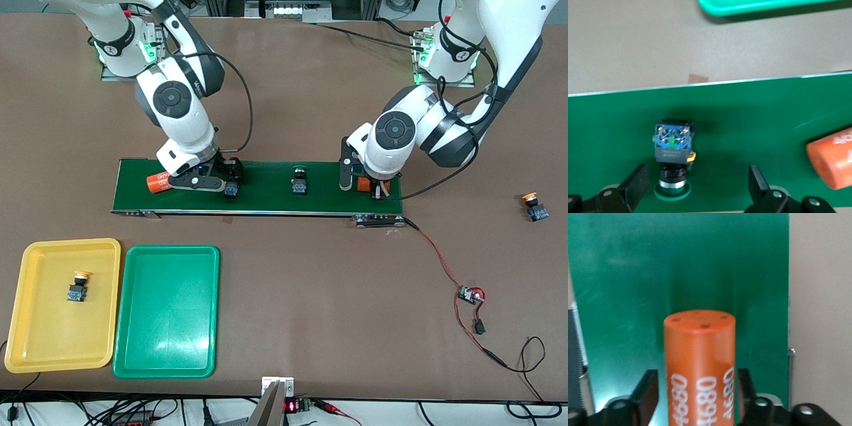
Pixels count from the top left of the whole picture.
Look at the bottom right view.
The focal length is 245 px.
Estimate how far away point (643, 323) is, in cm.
17.0
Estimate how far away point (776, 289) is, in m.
0.177
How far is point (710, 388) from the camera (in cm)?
13.6
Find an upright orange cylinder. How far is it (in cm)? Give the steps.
Position in the image: (699, 368)
Endpoints: (667, 373), (734, 373)
Size in pixels = 734 − 667 = 67 px
True size ≈ 4.0 cm
Depth = focal length × true size / size in pixels = 245 × 4.0 / 67 = 14.6 cm
